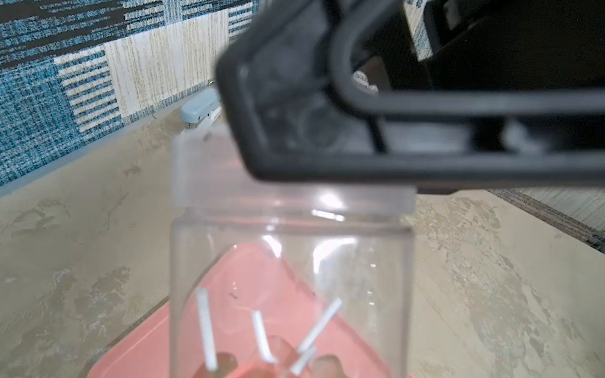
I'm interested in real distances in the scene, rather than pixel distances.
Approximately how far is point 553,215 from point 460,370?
1.267ft

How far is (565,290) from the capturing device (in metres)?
0.43

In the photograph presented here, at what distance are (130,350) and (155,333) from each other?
0.080 ft

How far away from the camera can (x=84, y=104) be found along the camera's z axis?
0.47m

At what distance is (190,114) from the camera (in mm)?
479

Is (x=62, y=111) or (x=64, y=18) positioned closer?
(x=64, y=18)

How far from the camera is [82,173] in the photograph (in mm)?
425

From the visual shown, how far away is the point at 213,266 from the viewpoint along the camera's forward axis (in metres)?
0.06

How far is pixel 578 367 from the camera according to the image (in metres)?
0.36

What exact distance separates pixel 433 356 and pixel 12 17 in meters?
0.57

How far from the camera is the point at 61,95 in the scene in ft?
1.43

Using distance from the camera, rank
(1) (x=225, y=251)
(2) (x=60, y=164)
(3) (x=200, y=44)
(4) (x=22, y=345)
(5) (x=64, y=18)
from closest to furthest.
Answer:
(1) (x=225, y=251), (4) (x=22, y=345), (5) (x=64, y=18), (2) (x=60, y=164), (3) (x=200, y=44)

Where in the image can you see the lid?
(206, 172)

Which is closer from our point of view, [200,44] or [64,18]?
[64,18]

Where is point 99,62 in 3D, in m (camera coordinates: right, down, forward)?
(-0.289, -0.166, 0.462)

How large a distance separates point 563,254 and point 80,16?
0.73 metres

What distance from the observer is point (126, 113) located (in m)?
0.53

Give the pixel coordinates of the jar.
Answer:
(291, 263)

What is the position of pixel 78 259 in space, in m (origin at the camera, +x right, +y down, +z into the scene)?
(-0.245, 0.073, 0.338)
